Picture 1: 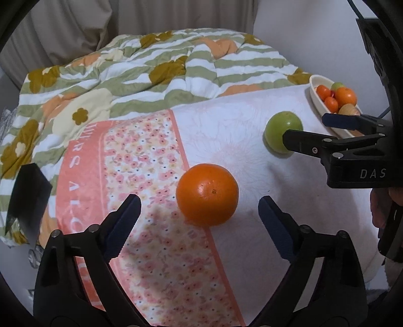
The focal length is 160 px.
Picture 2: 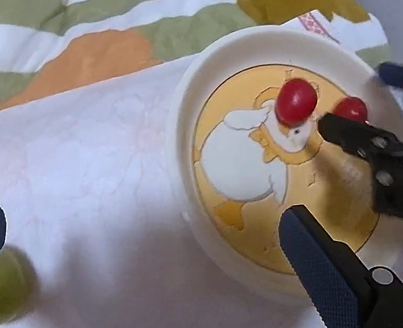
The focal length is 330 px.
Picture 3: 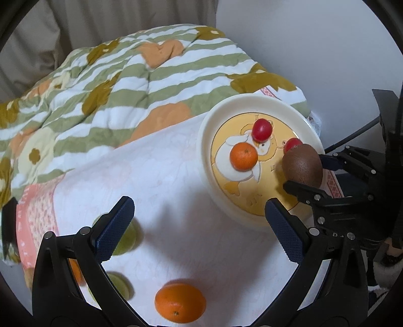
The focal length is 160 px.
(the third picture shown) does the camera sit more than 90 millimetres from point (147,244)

Yes

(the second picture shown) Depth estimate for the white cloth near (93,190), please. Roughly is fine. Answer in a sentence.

The camera is 199 millimetres from the white cloth near (93,190).

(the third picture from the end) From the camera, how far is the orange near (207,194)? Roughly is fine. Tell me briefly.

120 millimetres, roughly.

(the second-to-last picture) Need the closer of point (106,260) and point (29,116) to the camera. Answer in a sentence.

Point (106,260) sits closer.

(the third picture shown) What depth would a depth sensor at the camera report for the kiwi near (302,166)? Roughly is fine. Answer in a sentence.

The kiwi near (302,166) sits about 147 millimetres away.

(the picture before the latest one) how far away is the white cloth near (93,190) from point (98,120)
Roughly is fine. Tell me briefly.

Around 53 millimetres, point to point.

